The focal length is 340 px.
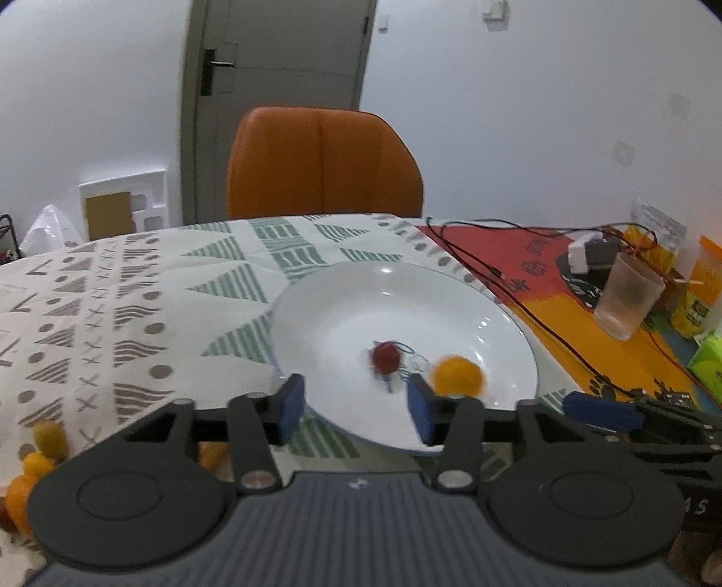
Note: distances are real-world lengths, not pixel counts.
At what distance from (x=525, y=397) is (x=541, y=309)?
23.0cm

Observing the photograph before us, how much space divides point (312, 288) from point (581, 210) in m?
0.764

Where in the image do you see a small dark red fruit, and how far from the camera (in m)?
(385,356), 0.247 m

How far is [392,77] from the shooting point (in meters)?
1.276

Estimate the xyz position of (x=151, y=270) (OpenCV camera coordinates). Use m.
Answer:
(-0.229, -0.034, 0.322)

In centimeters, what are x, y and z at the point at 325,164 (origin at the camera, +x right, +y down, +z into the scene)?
(-7.5, -31.9, 73.3)

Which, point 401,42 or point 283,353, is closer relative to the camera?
point 283,353

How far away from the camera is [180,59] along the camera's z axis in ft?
3.432

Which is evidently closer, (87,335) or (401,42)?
(87,335)

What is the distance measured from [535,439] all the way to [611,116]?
0.869 meters

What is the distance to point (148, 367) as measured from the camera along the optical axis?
0.715 feet

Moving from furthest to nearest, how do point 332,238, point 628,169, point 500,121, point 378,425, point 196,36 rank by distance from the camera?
point 196,36, point 500,121, point 628,169, point 332,238, point 378,425

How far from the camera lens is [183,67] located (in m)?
1.075

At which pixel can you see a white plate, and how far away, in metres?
[325, 316], 0.284 metres

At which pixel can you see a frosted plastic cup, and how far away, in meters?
[627, 298], 0.340 meters

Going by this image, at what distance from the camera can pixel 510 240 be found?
587 millimetres

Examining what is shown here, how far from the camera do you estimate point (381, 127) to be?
0.754m

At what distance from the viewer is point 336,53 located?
1.339 metres

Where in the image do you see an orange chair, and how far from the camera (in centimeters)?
[323, 163], 73.1 centimeters

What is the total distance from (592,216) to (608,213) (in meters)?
0.049

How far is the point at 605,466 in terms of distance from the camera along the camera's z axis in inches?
2.05
